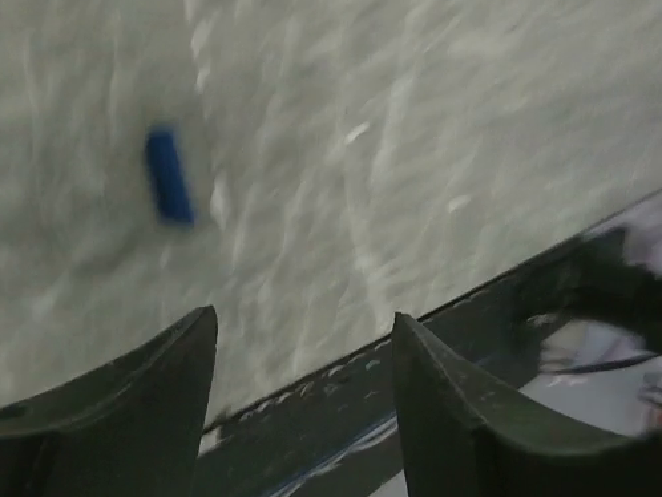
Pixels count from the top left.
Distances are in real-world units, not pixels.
How far does the spot at pixel (291, 189) sit from the spot at pixel (414, 146)? A rough figure will do. Spell it out. -> Nine centimetres
the spot at pixel (414, 146) or the spot at pixel (447, 459) nearer to camera -> The spot at pixel (447, 459)
distance from the spot at pixel (560, 387) to the spot at pixel (246, 328)? A rough figure will do. Spell it out. -> Forty centimetres
